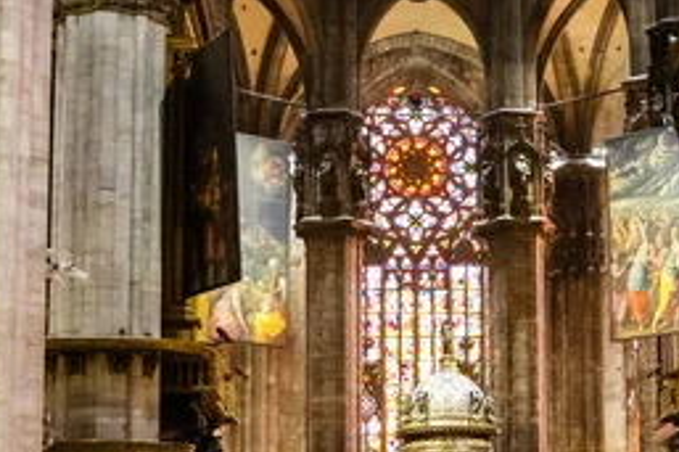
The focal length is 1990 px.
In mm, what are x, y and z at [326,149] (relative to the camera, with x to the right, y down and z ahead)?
(-352, -2066, 53813)

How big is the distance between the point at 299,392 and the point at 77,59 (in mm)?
27005

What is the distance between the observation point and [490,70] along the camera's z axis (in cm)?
5575

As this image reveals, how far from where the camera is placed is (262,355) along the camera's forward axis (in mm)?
59030

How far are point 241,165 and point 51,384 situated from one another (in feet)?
31.1

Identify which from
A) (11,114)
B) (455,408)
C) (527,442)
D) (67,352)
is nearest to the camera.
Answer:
(11,114)

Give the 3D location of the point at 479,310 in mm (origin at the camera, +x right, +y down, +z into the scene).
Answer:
(4291, 2594, 60912)

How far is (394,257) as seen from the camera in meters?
61.5

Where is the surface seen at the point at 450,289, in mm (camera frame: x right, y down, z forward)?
(3414, 1952, 61186)

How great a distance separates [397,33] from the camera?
6223cm

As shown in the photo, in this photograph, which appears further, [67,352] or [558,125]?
[558,125]

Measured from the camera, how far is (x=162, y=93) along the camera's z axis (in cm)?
3517

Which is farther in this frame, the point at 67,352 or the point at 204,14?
the point at 204,14

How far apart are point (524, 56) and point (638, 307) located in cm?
1654

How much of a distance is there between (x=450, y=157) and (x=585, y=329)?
7.35m

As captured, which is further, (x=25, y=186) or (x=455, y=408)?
(x=455, y=408)

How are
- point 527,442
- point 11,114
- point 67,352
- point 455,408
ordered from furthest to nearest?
1. point 527,442
2. point 455,408
3. point 67,352
4. point 11,114

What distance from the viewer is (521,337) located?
5348 centimetres

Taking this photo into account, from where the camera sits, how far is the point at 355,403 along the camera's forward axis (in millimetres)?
53009

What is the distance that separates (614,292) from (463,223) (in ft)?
67.4

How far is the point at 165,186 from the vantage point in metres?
35.6

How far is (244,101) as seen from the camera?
5989 cm

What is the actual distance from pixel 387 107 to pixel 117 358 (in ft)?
103
